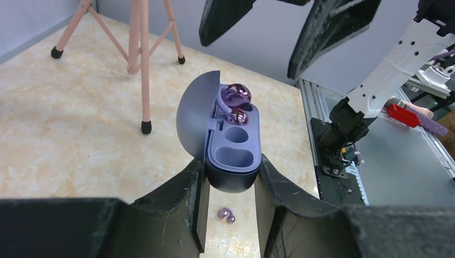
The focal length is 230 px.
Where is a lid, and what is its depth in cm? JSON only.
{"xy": [196, 104], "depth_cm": 12.2}
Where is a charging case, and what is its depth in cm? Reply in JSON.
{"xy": [223, 143], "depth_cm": 11.6}
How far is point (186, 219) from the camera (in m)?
0.07
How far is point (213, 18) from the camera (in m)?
0.14
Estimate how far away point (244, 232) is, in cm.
39.7
